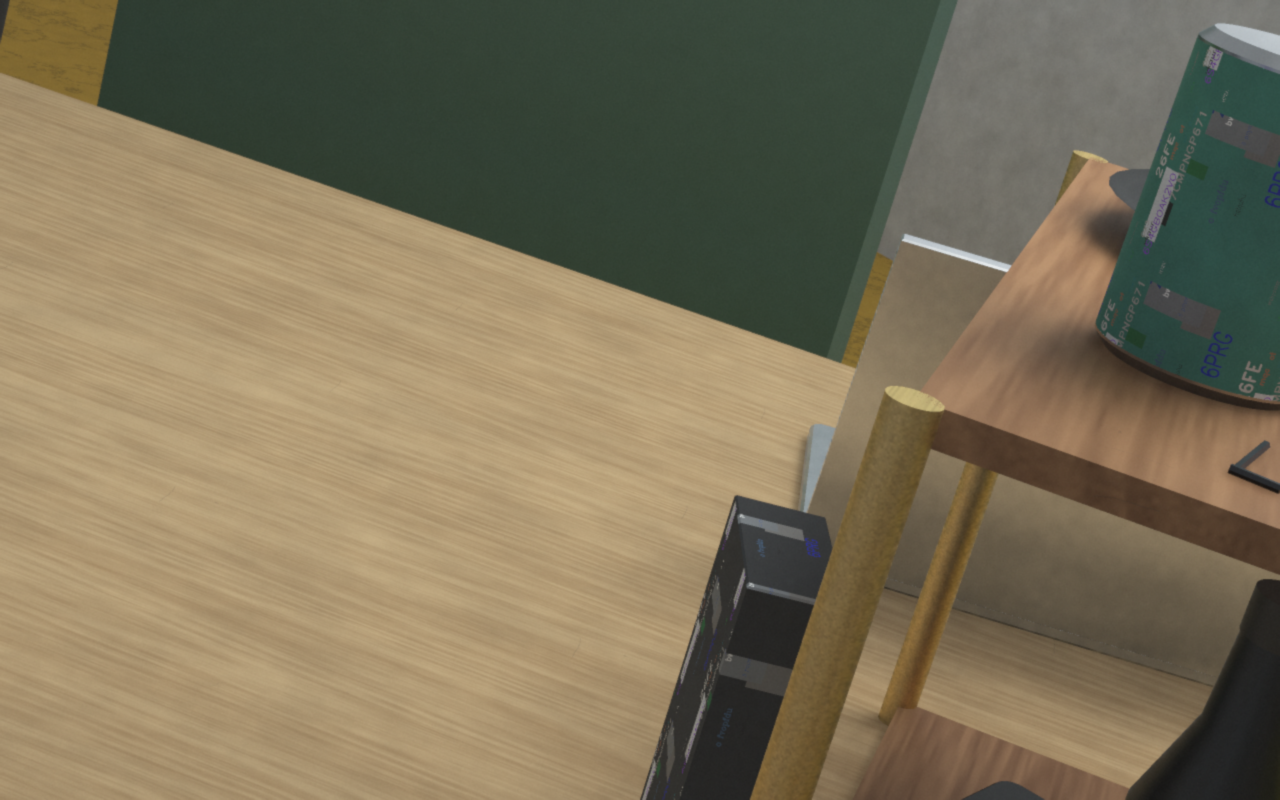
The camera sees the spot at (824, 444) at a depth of 1.55 metres.
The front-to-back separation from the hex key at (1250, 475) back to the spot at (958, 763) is 0.49 metres.
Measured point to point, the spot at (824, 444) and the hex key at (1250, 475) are 0.90 metres apart.
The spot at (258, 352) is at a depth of 1.45 metres.
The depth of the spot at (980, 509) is 1.15 metres.
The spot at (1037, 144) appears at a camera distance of 4.99 metres.
